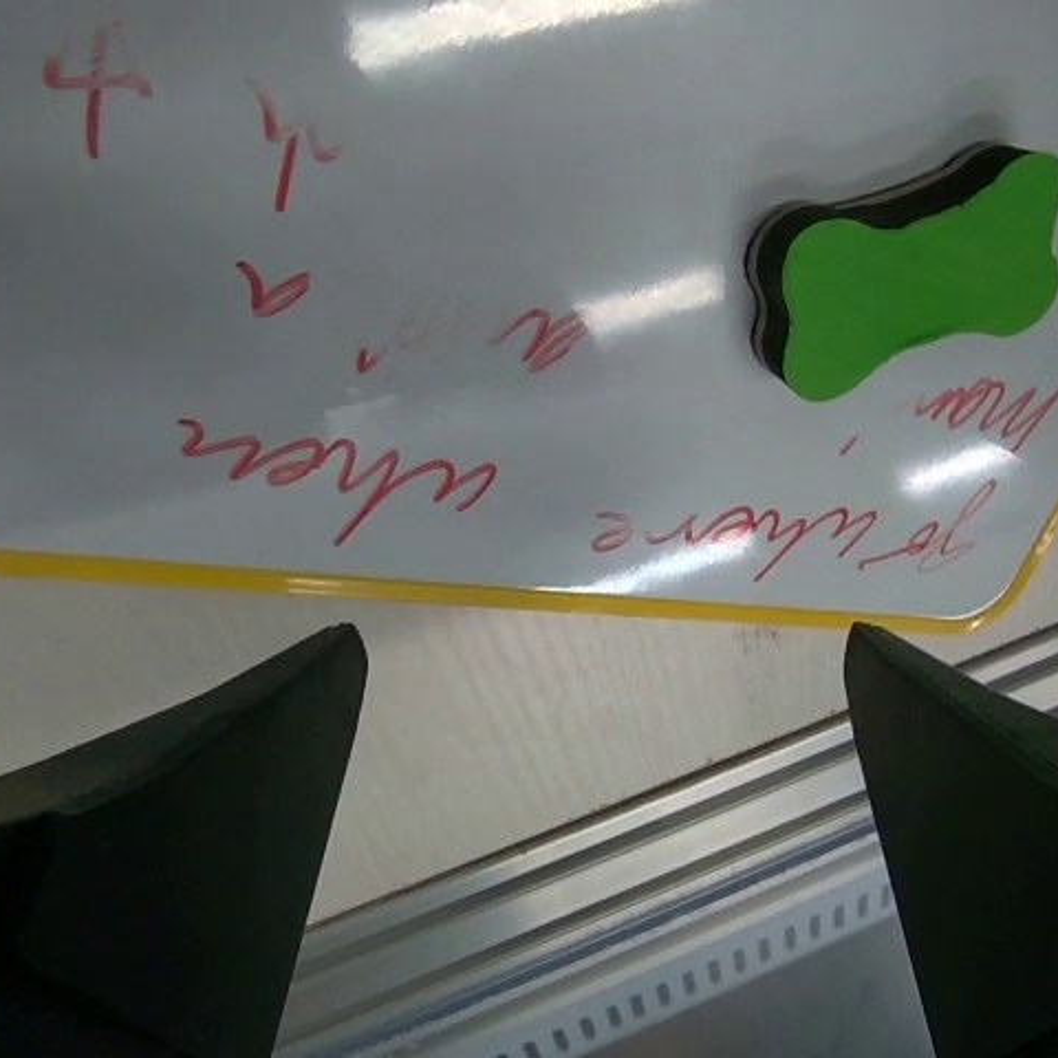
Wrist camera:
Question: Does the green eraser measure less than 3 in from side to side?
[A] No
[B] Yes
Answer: B

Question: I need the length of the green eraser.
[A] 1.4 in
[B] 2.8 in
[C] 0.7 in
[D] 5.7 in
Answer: B

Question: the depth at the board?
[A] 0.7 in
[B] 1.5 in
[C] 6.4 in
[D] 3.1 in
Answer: C

